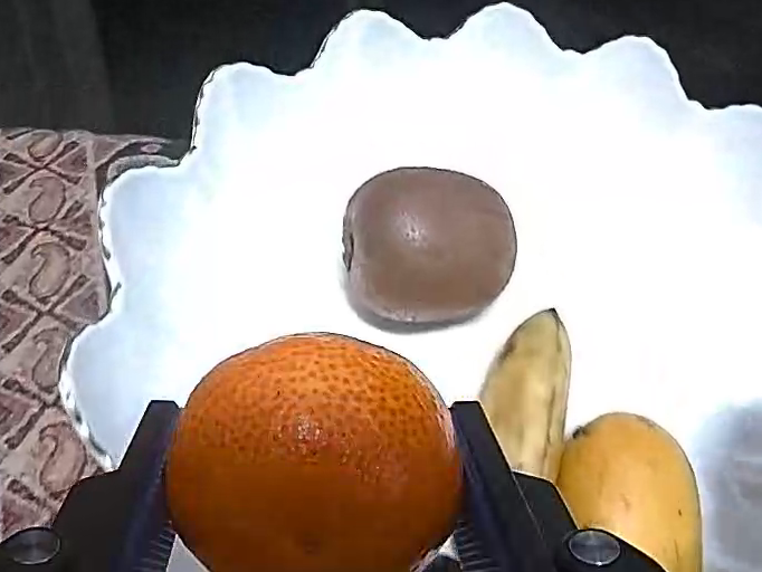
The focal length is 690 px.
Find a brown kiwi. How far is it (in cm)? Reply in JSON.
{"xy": [429, 245], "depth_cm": 22.1}
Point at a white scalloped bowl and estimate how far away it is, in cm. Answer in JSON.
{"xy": [689, 199], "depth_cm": 25.6}
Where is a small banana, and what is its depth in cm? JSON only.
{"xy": [532, 390], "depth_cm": 20.6}
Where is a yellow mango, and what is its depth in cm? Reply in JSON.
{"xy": [635, 489], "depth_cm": 17.7}
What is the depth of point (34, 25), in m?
0.51
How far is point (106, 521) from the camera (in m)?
0.08
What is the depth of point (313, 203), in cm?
25.6
